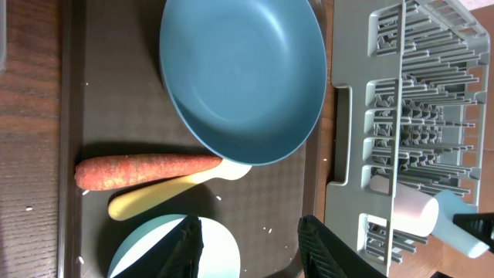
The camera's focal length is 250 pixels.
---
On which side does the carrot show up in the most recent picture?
left
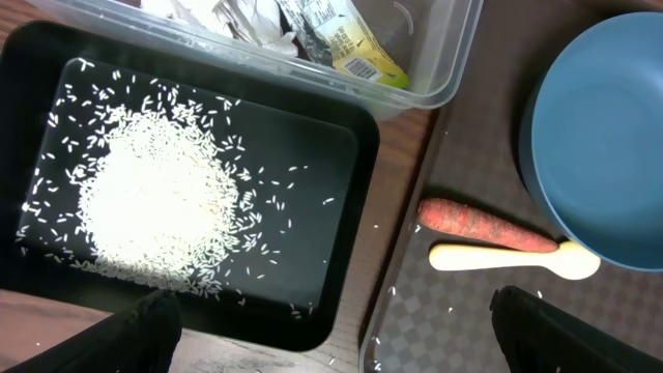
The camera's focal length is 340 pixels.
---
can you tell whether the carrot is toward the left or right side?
right
